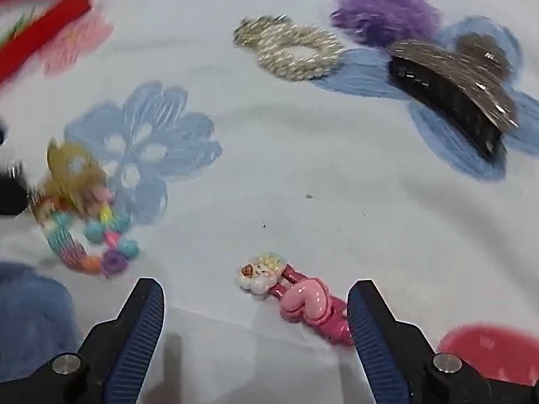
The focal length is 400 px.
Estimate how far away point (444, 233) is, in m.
0.173
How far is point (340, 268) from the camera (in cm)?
17.1
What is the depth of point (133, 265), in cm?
18.2
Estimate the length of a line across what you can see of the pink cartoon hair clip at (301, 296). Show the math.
Physical size ~ 2.1 cm
Edge pixels: (288, 320), (312, 277)
Apparent size = sqrt((312 - 288)**2 + (320 - 277)**2) = 49 px
